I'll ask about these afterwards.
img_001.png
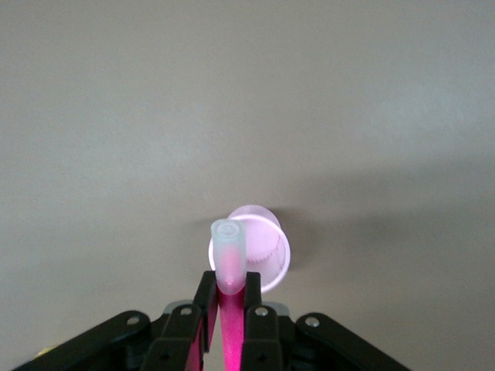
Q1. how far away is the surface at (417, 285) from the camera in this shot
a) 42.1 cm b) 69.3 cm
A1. a)

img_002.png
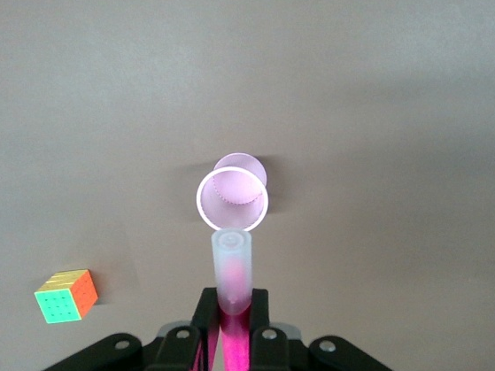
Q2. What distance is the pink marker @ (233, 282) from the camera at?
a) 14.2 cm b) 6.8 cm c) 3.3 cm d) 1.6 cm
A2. a)

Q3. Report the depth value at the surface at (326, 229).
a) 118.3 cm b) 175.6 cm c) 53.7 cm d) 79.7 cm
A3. c)

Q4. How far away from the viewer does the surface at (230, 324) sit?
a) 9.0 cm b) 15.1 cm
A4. b)

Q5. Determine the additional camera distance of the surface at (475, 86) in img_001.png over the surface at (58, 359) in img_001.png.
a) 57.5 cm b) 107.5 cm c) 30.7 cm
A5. c)

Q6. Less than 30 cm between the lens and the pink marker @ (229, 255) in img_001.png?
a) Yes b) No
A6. a)

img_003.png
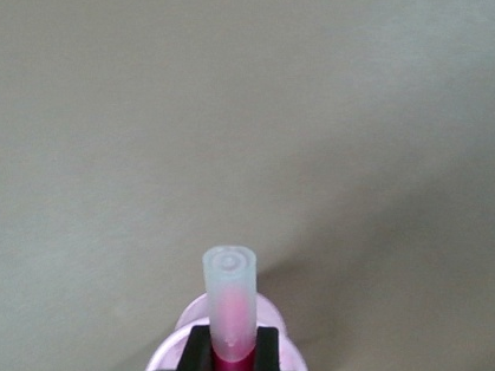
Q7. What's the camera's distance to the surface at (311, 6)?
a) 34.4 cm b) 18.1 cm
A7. a)

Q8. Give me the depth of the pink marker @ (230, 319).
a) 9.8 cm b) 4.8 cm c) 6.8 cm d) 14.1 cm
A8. d)

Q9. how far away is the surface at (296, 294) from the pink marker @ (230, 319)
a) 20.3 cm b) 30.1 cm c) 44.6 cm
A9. a)

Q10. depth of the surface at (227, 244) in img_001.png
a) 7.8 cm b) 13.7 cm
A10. b)

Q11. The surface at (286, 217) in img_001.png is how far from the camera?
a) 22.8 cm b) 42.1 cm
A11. b)

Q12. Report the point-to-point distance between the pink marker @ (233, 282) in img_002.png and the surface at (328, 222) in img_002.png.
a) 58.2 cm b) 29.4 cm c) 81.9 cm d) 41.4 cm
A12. d)

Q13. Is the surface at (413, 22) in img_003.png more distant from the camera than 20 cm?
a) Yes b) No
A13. a)

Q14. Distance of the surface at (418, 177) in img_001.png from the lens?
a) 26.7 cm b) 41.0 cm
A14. b)

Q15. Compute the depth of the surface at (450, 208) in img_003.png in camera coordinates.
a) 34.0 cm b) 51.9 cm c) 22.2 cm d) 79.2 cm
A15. a)

